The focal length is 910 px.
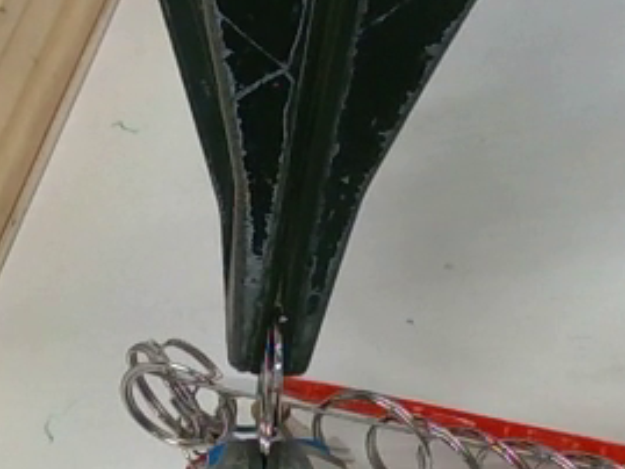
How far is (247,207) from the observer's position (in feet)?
0.436

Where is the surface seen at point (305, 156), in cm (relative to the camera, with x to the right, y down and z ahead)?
(-0.1, -1.1, 13.0)

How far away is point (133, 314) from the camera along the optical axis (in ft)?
1.063

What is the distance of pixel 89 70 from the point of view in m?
0.416

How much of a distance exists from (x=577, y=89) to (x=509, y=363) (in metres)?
0.094

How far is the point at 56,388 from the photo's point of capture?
32.2cm

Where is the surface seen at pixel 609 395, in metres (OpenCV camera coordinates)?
(0.077, 0.042, 0.234)

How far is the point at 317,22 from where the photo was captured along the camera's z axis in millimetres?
117

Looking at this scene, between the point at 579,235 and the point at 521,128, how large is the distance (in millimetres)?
46

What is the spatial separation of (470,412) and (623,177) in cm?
8.2

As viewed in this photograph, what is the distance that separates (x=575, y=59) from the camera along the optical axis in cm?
29.8

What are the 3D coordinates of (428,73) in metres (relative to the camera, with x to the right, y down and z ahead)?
(0.015, -0.021, 0.123)

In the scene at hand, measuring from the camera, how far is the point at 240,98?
123 millimetres

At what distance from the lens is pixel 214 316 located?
0.306 metres

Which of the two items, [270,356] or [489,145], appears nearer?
[270,356]

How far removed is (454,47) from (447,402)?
13.2 cm

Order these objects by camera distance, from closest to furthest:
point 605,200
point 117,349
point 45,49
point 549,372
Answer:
point 549,372, point 605,200, point 117,349, point 45,49

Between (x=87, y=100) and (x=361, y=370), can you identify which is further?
(x=87, y=100)

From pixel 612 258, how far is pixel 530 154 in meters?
0.047

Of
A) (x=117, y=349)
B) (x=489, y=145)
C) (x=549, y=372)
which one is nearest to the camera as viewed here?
(x=549, y=372)

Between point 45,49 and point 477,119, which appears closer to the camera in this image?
point 477,119

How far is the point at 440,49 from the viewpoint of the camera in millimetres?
121
